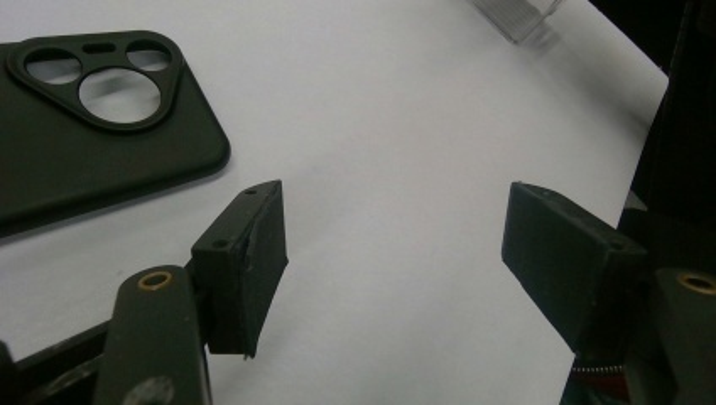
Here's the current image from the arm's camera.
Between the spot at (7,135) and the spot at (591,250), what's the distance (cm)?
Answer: 18.4cm
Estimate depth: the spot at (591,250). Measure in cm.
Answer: Close to 7.2cm.
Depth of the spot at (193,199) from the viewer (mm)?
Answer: Maybe 158mm.
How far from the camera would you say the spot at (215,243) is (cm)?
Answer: 7.2cm or so.
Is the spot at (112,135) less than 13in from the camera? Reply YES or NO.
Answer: YES
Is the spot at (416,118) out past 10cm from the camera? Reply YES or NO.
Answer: YES
